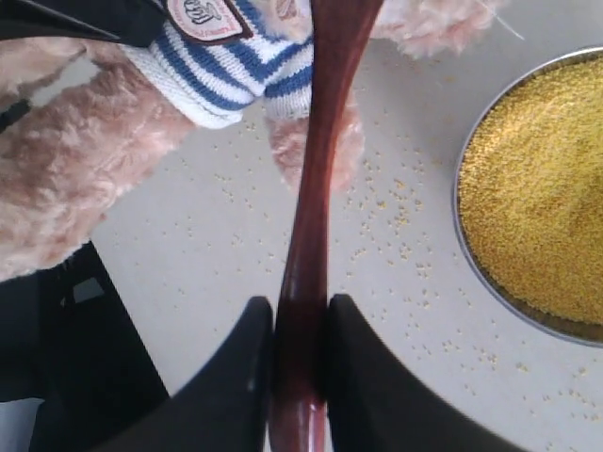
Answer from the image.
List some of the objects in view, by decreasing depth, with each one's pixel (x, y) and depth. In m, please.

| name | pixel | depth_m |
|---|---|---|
| yellow grain | [530, 187] | 0.240 |
| metal bowl | [578, 332] | 0.223 |

